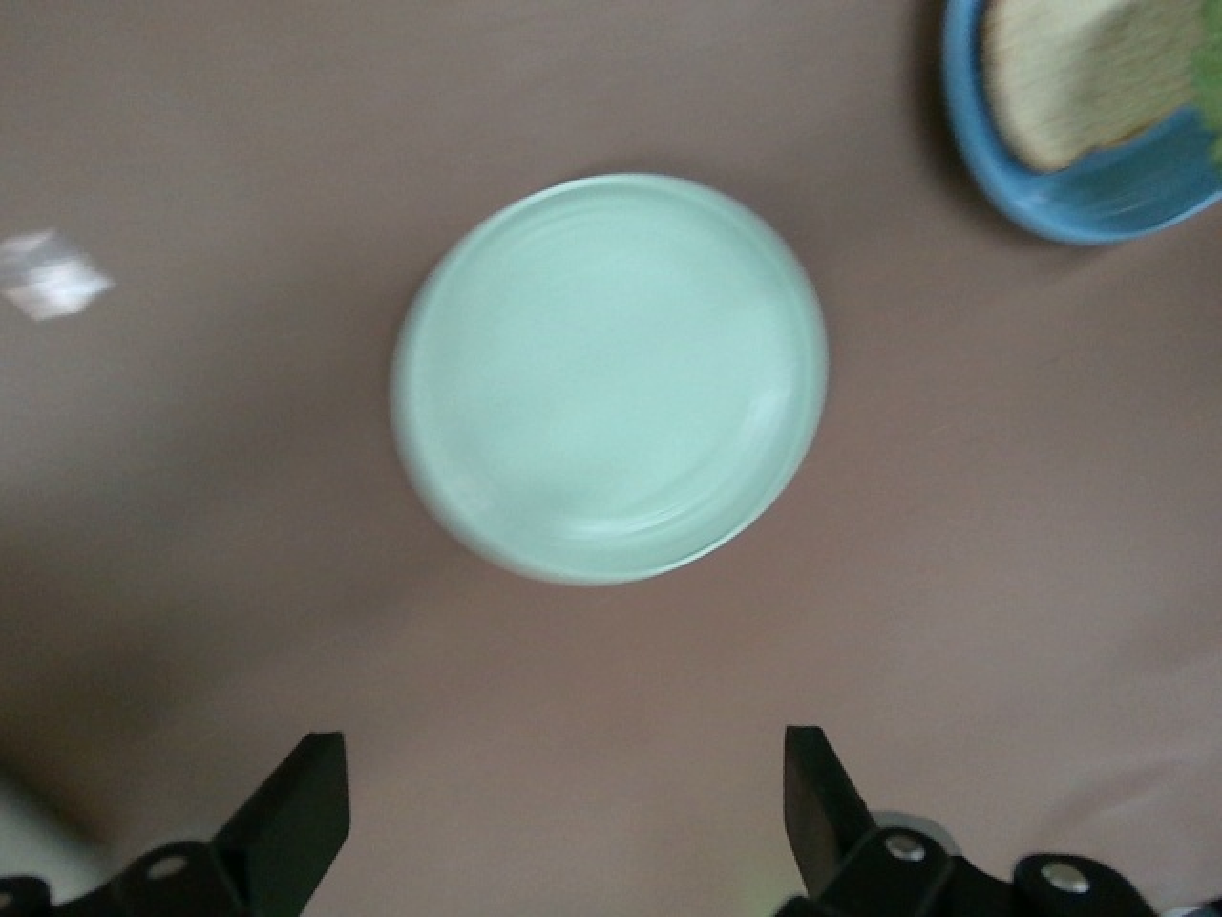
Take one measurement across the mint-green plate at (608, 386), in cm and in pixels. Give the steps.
Real size ≈ 20.0 cm
Opposite edges: (521, 201), (698, 556)
Apparent size = √((698 - 521)² + (556 - 201)²) = 397 px
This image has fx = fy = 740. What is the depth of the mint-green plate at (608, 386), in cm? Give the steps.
Distance from the camera = focal length × real size / apparent size = 740 × 20.0 / 397 = 37.3 cm
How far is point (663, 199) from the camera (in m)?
0.328
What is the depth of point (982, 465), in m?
0.433
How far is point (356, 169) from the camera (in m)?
0.314
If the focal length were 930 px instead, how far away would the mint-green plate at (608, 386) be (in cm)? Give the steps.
Distance from the camera = focal length × real size / apparent size = 930 × 20.0 / 397 = 46.9 cm
